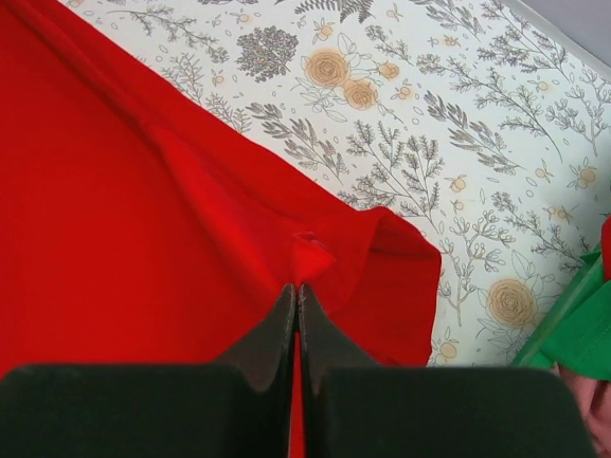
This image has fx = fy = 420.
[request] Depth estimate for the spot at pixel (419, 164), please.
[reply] Its depth is about 366 millimeters.
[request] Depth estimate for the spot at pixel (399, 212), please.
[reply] Its depth is about 353 millimeters.
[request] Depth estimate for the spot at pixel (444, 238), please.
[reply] Its depth is about 347 millimeters.
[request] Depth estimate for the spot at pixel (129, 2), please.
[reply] Its depth is about 409 millimeters.
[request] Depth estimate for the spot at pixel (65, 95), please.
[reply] Its depth is about 373 millimeters.
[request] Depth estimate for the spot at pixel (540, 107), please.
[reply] Its depth is about 385 millimeters.
